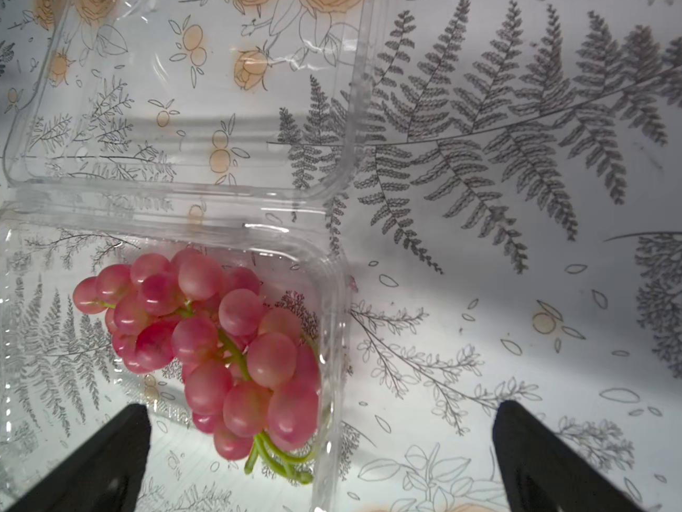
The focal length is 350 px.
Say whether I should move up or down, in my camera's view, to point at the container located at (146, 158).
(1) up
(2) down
1

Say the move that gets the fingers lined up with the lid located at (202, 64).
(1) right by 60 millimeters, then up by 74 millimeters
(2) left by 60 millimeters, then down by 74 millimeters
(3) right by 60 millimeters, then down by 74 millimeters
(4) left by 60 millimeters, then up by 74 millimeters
4

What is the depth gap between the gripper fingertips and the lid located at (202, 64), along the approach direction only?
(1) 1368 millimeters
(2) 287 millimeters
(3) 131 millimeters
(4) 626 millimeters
3

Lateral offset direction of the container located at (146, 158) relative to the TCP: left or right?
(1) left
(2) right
1

